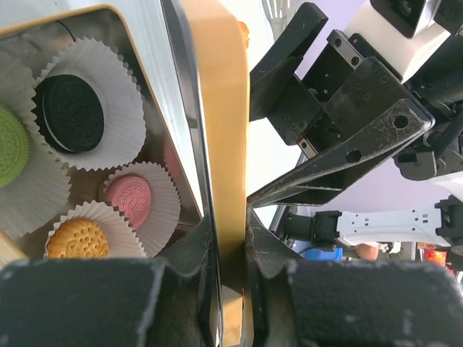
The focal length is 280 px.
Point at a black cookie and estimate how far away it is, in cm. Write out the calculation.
Position in the image: (69, 113)
Opposite edges: (73, 75), (73, 152)
Span in pixels = 152 - 75 = 77 px
Real span ≈ 4.6 cm
Distance = focal length * real span / span in pixels = 280 * 4.6 / 77 = 16.7 cm
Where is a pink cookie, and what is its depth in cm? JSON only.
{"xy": [129, 200], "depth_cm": 22.6}
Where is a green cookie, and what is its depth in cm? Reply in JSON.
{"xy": [11, 147], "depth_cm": 14.6}
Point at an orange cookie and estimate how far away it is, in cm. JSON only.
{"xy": [77, 239], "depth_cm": 17.8}
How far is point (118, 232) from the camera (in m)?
0.204
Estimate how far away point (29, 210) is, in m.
0.151
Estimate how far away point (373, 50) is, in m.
0.196
